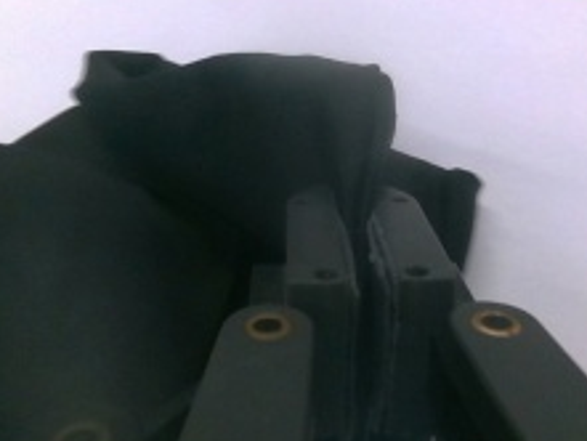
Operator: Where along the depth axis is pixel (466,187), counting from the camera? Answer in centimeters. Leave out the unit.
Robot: 17.3
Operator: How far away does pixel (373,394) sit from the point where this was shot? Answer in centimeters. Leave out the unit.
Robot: 8.6
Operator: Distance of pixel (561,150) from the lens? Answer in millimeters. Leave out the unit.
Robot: 179
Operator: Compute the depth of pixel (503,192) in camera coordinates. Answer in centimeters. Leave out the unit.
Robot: 17.3
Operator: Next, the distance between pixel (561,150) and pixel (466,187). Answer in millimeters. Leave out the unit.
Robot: 35
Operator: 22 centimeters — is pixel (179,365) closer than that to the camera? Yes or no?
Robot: Yes
